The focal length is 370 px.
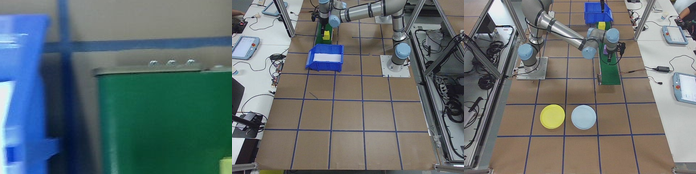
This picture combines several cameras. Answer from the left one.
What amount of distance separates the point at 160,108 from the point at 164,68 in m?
0.030

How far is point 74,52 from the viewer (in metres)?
0.356

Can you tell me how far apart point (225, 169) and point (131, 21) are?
0.164 meters

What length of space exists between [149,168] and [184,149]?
0.030 m

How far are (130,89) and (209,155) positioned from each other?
0.078 metres

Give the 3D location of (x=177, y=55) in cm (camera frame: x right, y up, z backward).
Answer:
(5.8, 2.9, -35.3)

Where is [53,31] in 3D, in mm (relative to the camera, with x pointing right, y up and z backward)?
(-59, 52, -358)

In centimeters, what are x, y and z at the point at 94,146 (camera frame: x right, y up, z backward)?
(-2.0, -5.6, -34.8)

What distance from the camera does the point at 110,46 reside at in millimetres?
356

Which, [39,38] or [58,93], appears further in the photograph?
[58,93]

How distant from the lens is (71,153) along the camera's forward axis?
1.140ft

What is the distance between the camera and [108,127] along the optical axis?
28.1 centimetres

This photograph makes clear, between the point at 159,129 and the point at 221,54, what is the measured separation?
0.118 meters

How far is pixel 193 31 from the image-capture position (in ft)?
1.165

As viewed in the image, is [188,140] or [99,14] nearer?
[188,140]

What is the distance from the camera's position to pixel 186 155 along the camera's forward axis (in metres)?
0.276

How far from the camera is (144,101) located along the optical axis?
280mm

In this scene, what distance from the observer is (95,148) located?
0.348 m

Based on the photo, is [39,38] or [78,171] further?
[78,171]

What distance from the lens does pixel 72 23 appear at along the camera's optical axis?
358 mm

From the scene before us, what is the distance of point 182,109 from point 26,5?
0.602 feet
